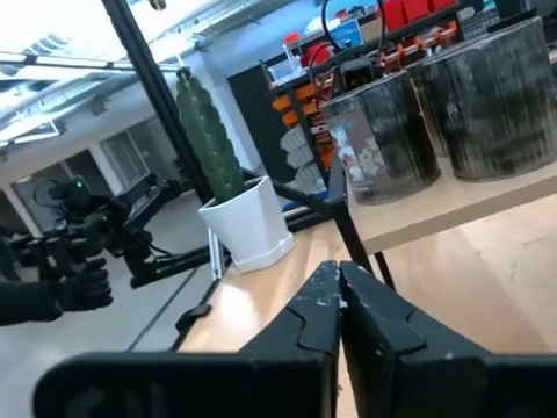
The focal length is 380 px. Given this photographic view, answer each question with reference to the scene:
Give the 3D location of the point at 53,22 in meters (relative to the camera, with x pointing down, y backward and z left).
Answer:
(-1.673, -3.461, 2.012)

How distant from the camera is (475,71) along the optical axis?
226 millimetres

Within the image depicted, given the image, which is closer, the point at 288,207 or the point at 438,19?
the point at 288,207

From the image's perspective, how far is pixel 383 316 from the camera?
69 millimetres

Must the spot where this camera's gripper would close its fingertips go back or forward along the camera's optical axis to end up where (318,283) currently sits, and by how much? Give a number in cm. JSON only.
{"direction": "back", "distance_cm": 2.1}

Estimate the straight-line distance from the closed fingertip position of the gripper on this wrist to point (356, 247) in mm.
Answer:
142

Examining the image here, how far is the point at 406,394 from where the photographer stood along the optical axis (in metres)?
0.053

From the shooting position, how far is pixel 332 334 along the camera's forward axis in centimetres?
6.3

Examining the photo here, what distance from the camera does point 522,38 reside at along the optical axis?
0.216 m

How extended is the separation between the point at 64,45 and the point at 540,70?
4532 mm

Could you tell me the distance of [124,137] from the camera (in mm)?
4528

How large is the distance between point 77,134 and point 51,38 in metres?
1.146

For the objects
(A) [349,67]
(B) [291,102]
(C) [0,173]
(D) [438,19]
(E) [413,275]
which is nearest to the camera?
(E) [413,275]

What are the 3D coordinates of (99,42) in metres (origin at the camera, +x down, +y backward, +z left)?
(-1.749, -4.026, 1.878)

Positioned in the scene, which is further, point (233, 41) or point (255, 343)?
point (233, 41)

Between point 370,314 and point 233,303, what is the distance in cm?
55.7

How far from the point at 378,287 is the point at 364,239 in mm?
171

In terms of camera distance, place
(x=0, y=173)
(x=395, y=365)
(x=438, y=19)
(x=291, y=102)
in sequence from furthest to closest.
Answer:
(x=0, y=173), (x=291, y=102), (x=438, y=19), (x=395, y=365)

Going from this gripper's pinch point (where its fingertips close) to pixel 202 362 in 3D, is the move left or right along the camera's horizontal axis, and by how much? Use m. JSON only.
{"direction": "left", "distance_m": 0.024}

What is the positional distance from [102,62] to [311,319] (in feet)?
16.352

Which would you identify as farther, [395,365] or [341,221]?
[341,221]

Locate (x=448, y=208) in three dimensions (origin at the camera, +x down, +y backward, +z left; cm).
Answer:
(0.0, -23.9, -11.1)

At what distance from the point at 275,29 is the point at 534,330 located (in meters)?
4.888

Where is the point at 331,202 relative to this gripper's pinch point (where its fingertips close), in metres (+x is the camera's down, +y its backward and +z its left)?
(-0.024, -0.137, -0.018)

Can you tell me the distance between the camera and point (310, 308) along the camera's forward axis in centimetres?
7.3

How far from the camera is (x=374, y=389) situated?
0.227 ft

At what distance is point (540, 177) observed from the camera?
22.3cm
